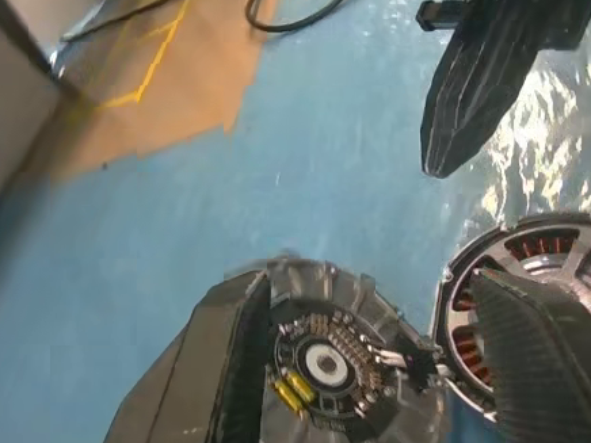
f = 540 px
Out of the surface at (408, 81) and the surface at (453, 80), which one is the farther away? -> The surface at (408, 81).
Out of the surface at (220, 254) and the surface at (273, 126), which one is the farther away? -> The surface at (273, 126).
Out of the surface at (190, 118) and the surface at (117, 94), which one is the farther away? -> The surface at (117, 94).
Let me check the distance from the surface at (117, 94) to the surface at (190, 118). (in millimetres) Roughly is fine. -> 156 mm.
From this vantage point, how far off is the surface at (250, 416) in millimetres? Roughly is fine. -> 78 mm.
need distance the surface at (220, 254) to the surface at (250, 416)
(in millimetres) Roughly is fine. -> 257 mm.
